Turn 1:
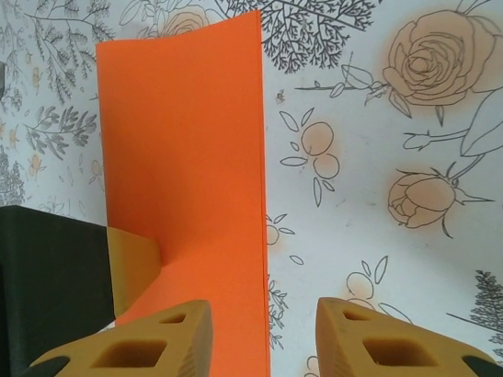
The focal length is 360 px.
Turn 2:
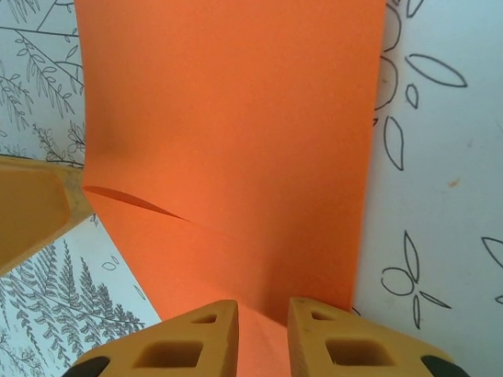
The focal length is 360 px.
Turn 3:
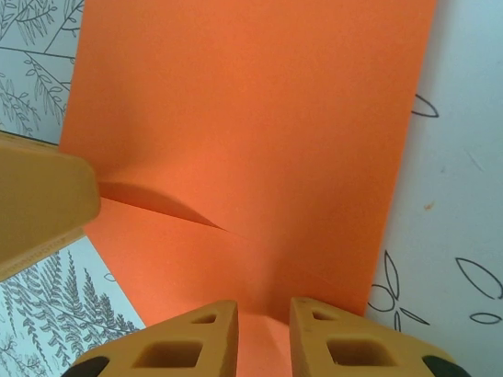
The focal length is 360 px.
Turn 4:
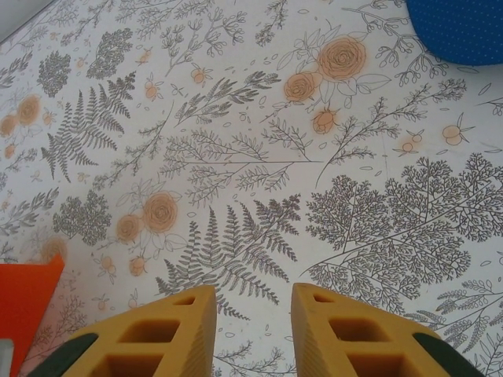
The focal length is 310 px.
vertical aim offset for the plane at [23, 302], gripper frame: Down by 172mm
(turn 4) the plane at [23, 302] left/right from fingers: Left by 234mm
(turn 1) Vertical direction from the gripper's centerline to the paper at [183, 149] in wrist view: Up
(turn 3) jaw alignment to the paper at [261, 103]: Left by 1mm / up by 52mm
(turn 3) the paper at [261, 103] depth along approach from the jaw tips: 15mm
